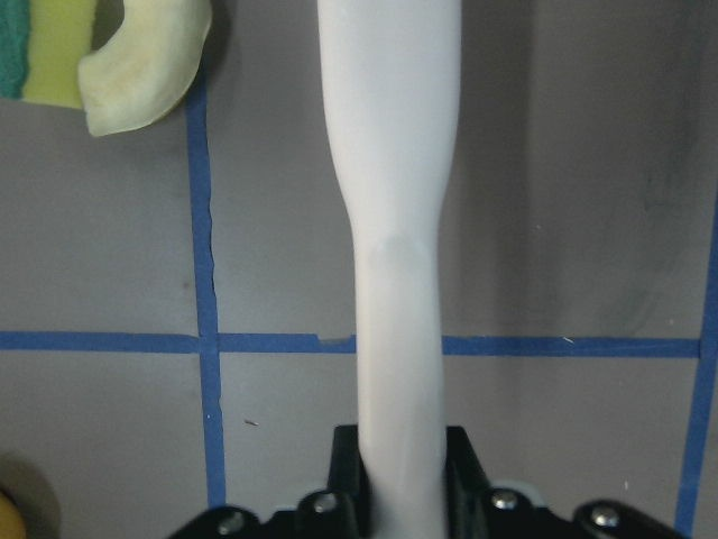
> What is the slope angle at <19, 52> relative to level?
about 53°
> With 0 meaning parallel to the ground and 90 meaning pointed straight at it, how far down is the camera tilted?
about 78°
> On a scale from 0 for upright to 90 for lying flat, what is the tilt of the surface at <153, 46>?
about 82°
